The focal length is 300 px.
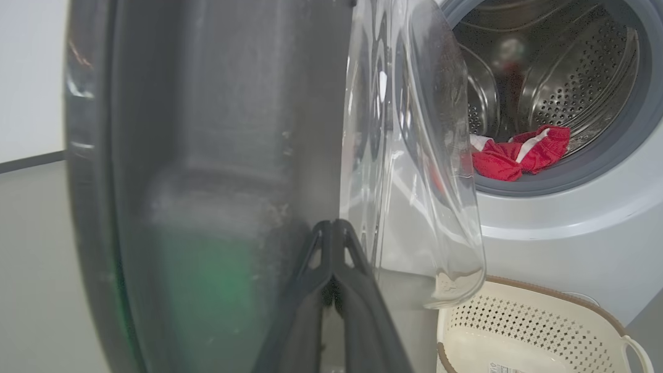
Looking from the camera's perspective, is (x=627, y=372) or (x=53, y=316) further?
(x=53, y=316)

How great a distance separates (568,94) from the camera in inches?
25.41

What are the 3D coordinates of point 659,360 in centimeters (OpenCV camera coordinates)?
(61.9, 32.9, 52.4)

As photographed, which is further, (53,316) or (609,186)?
(53,316)

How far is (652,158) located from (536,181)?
0.143 metres

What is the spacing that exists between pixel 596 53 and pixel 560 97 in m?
0.108

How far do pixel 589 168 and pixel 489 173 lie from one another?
0.135 meters

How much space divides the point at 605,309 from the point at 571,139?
12.20 inches

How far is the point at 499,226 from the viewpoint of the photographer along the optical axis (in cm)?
52.4

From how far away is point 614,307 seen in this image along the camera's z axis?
0.504 metres

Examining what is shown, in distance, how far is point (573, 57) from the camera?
60.0 centimetres

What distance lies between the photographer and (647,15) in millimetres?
310

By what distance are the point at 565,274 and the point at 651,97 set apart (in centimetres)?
30.9

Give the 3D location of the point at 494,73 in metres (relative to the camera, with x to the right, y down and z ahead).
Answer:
(0.394, -0.273, 0.708)

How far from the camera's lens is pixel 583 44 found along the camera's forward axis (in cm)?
57.7

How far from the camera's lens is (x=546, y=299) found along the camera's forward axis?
518 millimetres

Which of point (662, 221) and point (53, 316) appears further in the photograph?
point (53, 316)

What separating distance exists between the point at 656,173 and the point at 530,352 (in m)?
0.375

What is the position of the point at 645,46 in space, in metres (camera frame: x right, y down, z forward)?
(0.380, -0.170, 0.334)

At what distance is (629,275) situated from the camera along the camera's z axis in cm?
46.4

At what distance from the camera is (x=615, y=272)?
0.470 meters
